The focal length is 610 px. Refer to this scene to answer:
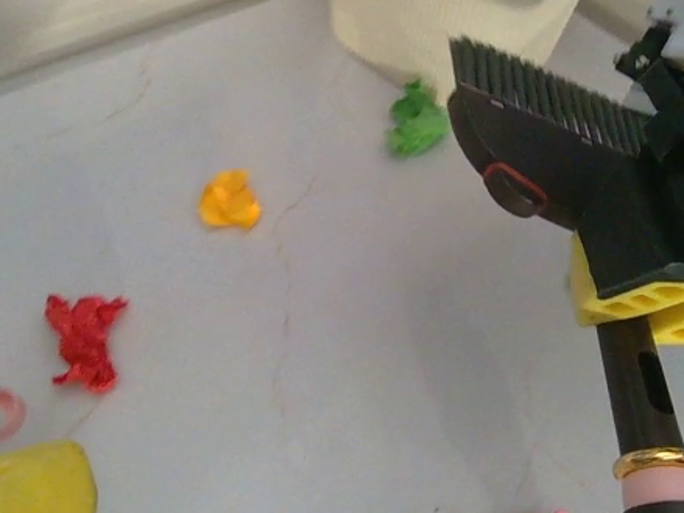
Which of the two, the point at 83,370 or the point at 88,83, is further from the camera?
the point at 88,83

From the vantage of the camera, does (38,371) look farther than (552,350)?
No

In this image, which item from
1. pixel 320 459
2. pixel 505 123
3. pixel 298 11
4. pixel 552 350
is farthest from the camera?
pixel 298 11

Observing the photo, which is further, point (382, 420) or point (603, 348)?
point (382, 420)

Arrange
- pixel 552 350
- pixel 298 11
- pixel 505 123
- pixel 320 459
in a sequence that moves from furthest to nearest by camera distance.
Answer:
1. pixel 298 11
2. pixel 552 350
3. pixel 320 459
4. pixel 505 123

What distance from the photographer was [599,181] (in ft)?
0.954

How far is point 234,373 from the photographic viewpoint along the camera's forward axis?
15.42 inches

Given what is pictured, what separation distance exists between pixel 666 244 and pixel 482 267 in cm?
26.0

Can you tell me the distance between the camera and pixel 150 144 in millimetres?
497

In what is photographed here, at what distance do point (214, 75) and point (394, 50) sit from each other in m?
0.163

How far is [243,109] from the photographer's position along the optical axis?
53.1 cm

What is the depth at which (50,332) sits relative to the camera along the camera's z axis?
39.6 cm

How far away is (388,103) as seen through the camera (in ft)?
1.818

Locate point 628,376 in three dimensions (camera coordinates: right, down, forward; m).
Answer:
(0.108, 0.045, 0.224)

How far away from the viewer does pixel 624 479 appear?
208mm

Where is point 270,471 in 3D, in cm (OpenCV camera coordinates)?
(-4.1, 12.3, 35.9)

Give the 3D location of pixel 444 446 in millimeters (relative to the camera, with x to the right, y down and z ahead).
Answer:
(64, 117, 376)

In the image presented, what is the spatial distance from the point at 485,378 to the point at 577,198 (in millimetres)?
168

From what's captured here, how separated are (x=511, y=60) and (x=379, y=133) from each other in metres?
0.222

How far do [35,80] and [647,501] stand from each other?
537mm

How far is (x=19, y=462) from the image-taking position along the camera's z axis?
0.087 meters

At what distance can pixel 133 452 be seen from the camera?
14.11 inches

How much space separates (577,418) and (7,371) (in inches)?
13.98
